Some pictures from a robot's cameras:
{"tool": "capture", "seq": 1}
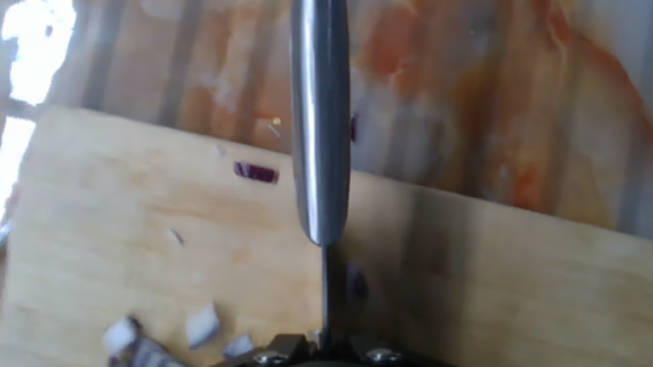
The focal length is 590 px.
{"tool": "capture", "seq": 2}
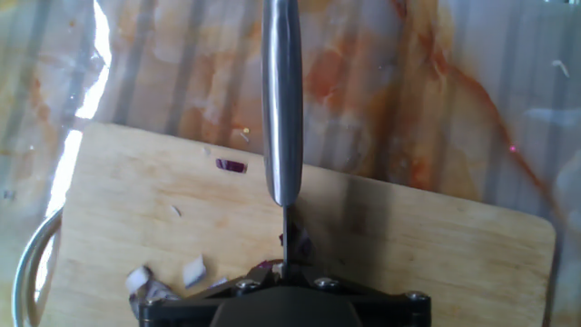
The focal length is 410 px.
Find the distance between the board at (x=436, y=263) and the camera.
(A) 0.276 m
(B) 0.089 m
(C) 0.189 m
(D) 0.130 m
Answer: (A) 0.276 m
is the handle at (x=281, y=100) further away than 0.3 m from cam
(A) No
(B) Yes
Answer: (A) No
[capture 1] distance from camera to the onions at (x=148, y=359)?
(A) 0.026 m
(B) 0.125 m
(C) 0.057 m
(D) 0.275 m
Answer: (D) 0.275 m
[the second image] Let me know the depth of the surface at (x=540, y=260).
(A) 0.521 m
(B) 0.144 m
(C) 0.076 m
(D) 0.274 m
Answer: (D) 0.274 m
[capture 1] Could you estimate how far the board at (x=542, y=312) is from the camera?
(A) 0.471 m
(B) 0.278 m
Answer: (B) 0.278 m
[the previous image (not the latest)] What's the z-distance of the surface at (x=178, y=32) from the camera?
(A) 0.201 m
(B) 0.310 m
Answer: (B) 0.310 m
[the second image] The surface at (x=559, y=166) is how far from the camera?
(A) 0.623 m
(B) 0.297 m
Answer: (B) 0.297 m
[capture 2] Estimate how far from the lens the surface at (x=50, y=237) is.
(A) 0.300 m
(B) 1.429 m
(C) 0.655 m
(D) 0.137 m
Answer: (A) 0.300 m
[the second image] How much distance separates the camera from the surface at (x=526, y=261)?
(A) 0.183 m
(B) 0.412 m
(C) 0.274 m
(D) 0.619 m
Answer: (C) 0.274 m
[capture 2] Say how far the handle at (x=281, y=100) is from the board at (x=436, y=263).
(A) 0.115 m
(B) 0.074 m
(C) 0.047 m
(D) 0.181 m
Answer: (D) 0.181 m
